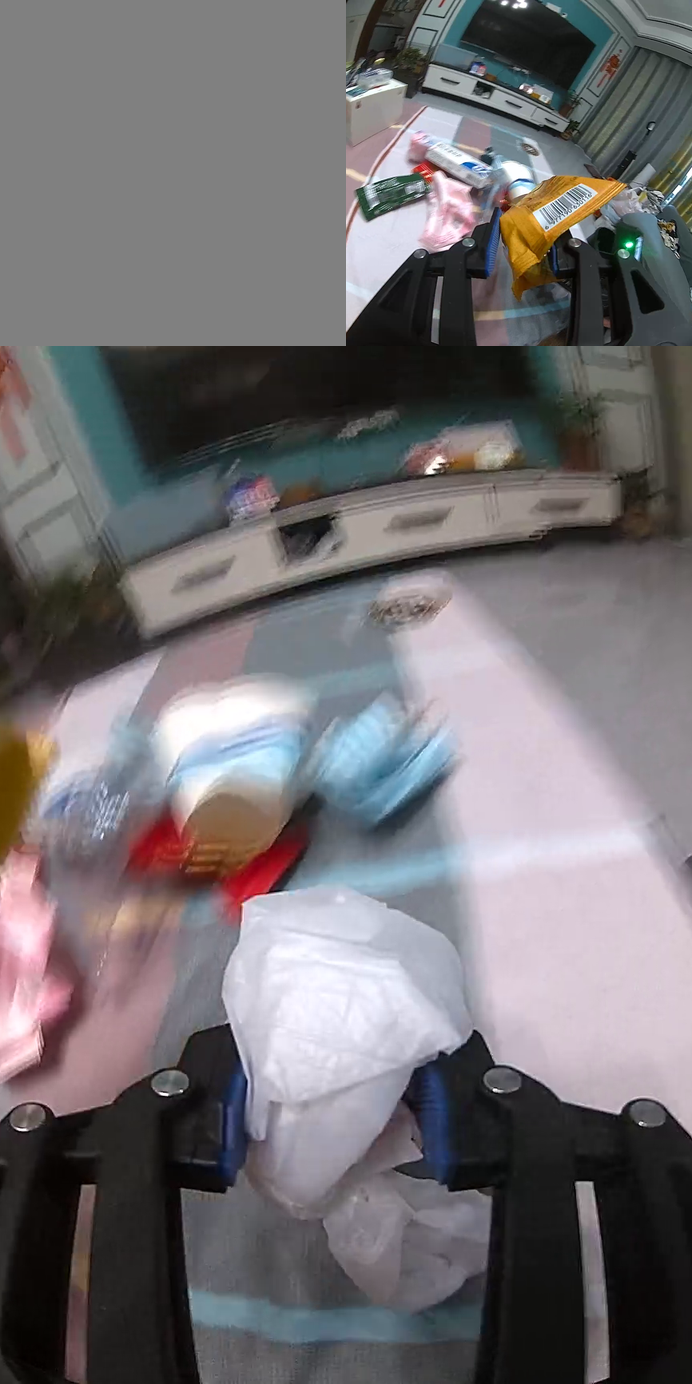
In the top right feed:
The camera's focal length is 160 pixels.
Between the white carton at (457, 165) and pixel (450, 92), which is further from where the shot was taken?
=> pixel (450, 92)
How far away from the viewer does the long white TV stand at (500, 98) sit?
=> approx. 186.8 centimeters
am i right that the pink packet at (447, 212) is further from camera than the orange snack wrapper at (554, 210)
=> yes
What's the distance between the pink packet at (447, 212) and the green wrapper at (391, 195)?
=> approx. 10.7 centimeters
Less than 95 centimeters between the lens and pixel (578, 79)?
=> no
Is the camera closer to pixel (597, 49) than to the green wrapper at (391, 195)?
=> no
